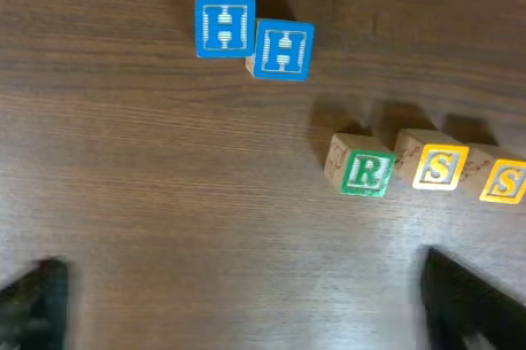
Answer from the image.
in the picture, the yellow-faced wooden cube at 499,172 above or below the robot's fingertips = Above
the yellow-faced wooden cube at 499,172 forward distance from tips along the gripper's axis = 5.4 in
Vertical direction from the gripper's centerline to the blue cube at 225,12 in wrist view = Up
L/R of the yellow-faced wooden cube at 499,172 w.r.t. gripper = Right
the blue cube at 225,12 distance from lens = 7.4 in
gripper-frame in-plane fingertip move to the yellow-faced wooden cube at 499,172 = 6.8 in right; 2.0 in down
